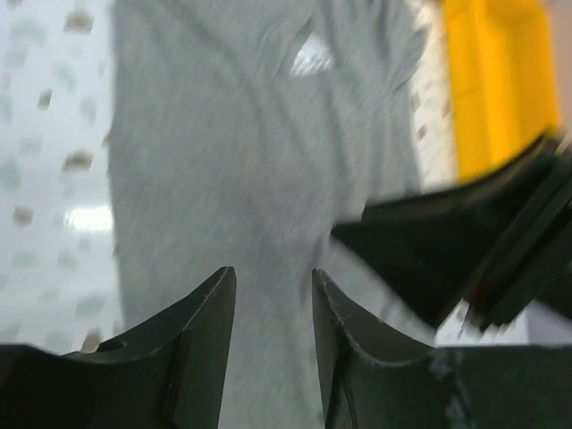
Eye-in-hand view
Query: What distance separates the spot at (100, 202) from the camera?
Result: It's about 26 cm away.
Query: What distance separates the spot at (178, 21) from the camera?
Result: It's about 28 cm away.
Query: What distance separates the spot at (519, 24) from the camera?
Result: It's about 65 cm away.
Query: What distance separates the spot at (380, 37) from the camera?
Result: It's about 43 cm away.
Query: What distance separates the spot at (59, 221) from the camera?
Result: It's about 24 cm away.
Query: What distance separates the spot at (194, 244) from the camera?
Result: It's about 28 cm away.
